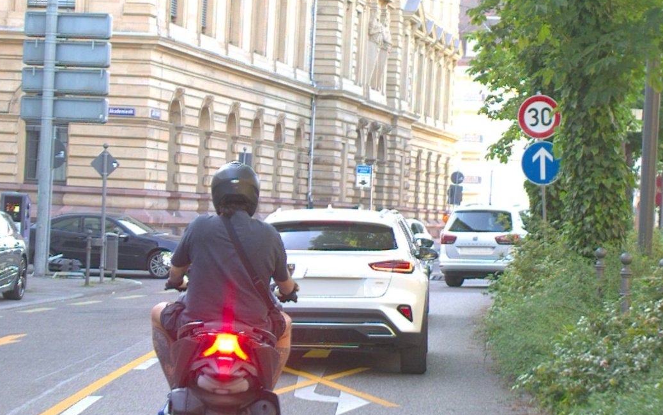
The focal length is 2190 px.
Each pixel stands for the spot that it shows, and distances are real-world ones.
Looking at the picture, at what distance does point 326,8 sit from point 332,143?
4.82 m

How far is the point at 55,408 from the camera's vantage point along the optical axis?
15.6 meters

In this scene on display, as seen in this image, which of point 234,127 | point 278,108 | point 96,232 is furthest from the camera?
point 278,108

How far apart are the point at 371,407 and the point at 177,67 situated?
4209 cm

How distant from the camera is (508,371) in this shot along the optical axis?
2004 centimetres

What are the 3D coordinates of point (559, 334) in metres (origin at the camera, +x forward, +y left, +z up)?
(17.27, -1.79, -0.99)

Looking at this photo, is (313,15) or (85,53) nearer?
(85,53)

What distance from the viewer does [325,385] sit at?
1795 centimetres

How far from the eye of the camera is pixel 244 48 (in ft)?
214

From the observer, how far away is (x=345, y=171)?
78713 mm

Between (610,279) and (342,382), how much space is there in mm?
3095

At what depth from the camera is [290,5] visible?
71834mm

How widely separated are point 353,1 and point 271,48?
1049 centimetres

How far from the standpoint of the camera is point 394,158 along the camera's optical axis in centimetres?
7635

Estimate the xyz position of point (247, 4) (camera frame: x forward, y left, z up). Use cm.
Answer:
(6580, 252, 605)

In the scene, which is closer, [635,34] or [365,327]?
[365,327]

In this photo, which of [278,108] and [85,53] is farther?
[278,108]

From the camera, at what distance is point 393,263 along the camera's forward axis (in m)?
19.1

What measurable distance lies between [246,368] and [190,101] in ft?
161

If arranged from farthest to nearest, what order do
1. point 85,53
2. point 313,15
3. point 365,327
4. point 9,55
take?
point 313,15
point 9,55
point 85,53
point 365,327

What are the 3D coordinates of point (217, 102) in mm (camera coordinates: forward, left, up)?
(62249, 3246, 2965)

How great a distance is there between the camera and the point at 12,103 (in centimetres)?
5770

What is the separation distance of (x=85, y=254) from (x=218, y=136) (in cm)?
1832
